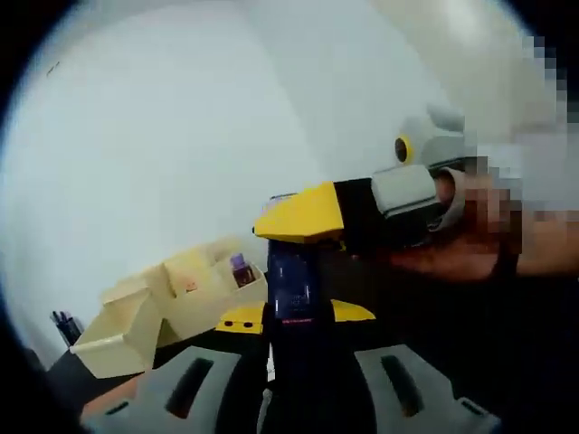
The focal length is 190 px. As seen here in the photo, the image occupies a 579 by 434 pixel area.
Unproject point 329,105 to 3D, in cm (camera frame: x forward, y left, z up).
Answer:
(54.6, -12.0, 36.8)

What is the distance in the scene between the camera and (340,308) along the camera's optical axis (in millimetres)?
93

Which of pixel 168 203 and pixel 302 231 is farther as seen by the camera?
pixel 168 203

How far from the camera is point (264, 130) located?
0.615 metres

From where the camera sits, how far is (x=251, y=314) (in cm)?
8.9

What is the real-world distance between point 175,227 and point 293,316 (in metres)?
0.493

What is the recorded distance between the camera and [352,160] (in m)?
0.574

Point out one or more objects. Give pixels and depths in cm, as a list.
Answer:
- tall dark-blue cosmetic bottle [291, 280]: 11.1 cm
- pale wooden desk organiser [194, 280]: 38.8 cm

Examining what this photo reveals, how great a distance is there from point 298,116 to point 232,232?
0.504 metres

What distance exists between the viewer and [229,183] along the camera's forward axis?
0.547 meters

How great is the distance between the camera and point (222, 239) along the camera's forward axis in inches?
20.35

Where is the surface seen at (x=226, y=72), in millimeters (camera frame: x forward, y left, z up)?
(563, 262, 570)

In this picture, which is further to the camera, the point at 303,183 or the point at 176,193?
the point at 303,183

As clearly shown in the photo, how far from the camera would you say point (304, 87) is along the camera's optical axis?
1.929 ft

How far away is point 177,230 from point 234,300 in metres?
0.285

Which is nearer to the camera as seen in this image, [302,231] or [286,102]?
[302,231]

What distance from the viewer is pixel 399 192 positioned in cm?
7.8

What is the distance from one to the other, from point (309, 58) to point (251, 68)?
0.872 feet
